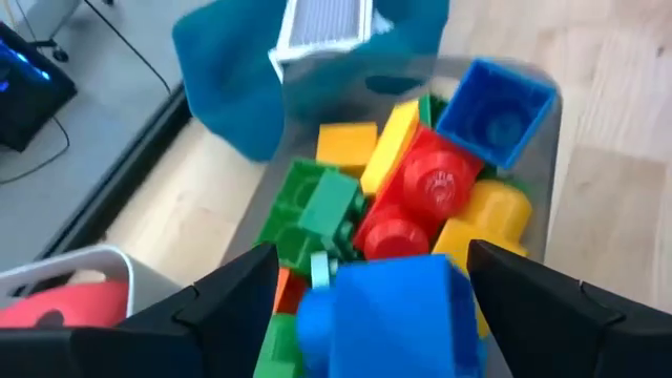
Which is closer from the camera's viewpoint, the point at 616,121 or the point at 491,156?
the point at 491,156

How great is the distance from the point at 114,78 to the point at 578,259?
227.2 cm

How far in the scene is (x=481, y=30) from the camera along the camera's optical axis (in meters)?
0.280

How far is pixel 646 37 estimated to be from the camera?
240 millimetres

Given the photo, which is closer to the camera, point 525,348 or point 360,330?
point 525,348

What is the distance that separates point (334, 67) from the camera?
0.646 feet

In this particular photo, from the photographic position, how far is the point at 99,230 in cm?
27.1

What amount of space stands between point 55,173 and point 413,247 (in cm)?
202.8

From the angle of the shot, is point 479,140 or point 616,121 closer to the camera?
point 479,140

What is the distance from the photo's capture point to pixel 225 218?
10.00 inches

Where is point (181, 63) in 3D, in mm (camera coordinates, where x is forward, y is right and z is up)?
(246, -115, 94)

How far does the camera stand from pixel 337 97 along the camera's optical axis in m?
0.213

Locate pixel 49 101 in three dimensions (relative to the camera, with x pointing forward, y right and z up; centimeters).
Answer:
(183.4, -157.6, 50.0)

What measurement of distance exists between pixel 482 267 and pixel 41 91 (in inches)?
95.43

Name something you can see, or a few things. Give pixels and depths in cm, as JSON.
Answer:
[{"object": "blue brick", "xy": [394, 314], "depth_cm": 9.5}, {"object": "dark bin", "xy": [546, 158], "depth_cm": 14.4}]

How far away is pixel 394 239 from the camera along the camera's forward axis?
13.5 cm

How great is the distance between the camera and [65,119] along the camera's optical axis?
1792 mm

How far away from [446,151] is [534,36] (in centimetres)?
20.4
